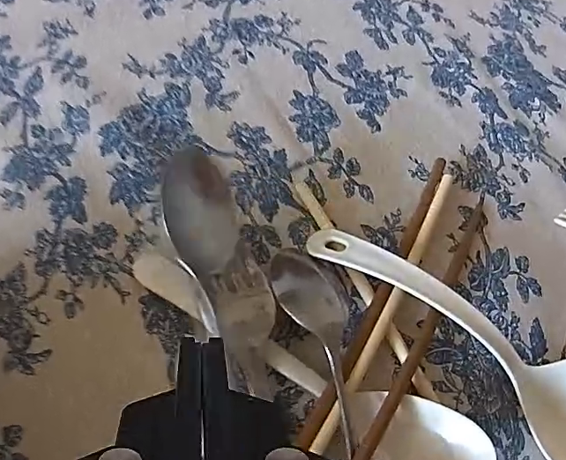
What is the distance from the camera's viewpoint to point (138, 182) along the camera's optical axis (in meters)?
0.23

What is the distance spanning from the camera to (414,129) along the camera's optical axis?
272mm

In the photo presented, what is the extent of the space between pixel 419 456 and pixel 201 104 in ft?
0.61

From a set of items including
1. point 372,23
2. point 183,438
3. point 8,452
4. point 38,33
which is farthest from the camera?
point 372,23

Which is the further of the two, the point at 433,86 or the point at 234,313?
the point at 433,86

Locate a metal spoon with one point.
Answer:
[199, 207]

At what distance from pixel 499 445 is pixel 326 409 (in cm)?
7.9

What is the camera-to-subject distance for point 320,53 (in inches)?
11.37

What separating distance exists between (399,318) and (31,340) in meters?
0.15

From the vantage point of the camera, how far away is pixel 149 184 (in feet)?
0.75

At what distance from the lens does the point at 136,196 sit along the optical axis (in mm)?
226

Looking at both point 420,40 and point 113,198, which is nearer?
point 113,198

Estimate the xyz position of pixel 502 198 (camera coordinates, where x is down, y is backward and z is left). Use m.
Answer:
(-0.015, -0.261, -0.113)

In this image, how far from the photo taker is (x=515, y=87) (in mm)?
305

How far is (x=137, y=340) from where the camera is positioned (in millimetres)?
196

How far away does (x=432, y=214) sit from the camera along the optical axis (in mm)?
240

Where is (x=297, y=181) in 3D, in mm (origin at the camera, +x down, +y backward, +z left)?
(-22, -244, -7)

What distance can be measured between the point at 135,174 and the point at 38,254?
0.06 m
